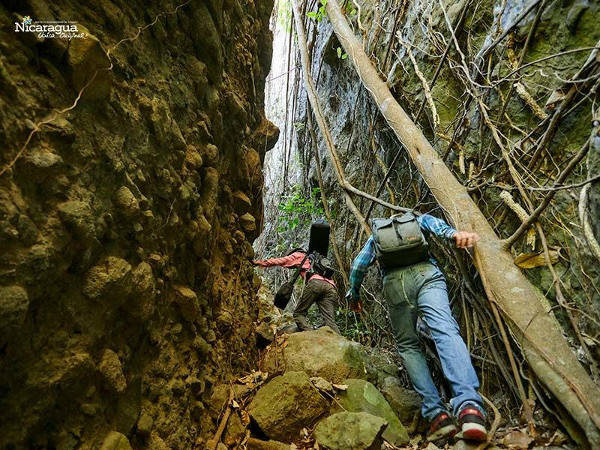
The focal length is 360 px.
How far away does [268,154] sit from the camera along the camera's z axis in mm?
8820

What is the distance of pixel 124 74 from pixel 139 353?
1.01 m

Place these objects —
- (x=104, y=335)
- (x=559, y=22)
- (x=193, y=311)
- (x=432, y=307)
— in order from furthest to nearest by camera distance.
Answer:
(x=559, y=22) > (x=432, y=307) > (x=193, y=311) > (x=104, y=335)

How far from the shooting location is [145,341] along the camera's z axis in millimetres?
1346

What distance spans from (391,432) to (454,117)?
2922 mm

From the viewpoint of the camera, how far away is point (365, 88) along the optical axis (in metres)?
4.80

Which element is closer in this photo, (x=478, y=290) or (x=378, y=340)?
(x=478, y=290)

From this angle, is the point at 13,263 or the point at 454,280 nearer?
the point at 13,263

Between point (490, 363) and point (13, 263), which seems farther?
point (490, 363)

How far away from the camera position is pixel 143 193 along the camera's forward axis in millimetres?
1332

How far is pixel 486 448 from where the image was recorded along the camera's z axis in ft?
5.57

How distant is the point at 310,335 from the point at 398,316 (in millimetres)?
724

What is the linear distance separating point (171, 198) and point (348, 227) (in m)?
4.20

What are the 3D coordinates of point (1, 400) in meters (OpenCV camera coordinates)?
(-0.66, 0.39, 0.79)

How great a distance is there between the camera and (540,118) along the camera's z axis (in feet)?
8.77

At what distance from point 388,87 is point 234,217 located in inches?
107

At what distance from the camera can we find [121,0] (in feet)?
4.20

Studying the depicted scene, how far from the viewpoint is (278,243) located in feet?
23.6

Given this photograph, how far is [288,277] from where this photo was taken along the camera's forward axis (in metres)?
6.22

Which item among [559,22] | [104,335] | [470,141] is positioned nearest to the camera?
[104,335]

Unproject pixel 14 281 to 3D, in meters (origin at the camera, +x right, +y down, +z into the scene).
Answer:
(-0.63, 0.13, 0.79)

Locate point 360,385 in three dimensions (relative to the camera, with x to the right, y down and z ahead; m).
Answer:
(0.38, 1.01, 2.26)

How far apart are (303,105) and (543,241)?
233 inches
